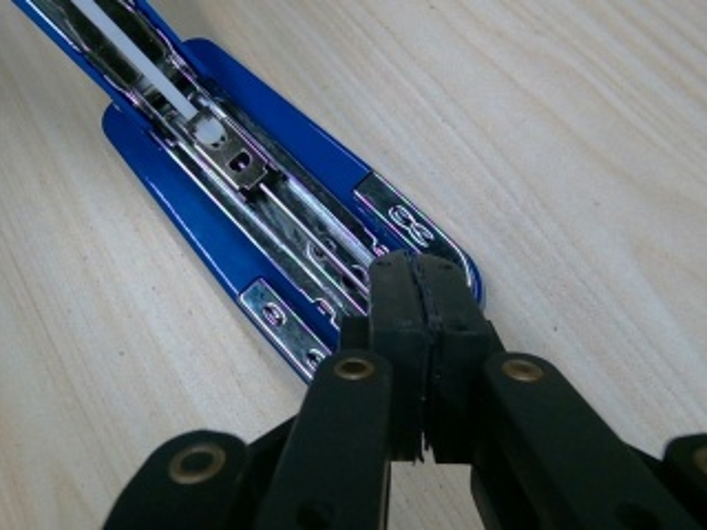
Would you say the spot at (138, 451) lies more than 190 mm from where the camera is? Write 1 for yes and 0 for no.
0
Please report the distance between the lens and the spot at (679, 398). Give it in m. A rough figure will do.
0.13 m
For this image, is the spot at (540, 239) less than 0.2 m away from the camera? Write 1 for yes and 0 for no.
1
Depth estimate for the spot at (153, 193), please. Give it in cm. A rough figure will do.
15 cm
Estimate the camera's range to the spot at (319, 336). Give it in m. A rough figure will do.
0.13 m
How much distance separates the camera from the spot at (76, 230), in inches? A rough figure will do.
6 in
